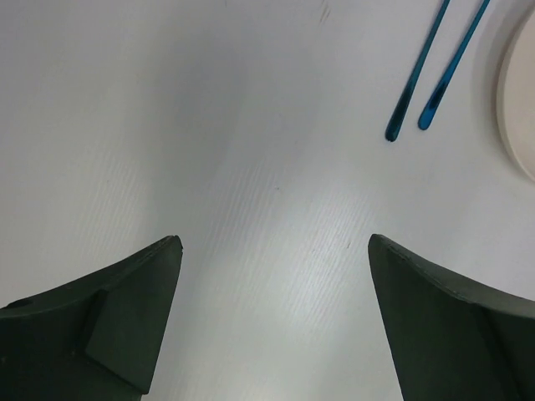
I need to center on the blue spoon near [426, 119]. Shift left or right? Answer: right
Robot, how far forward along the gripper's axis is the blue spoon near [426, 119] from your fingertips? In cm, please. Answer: 16.1
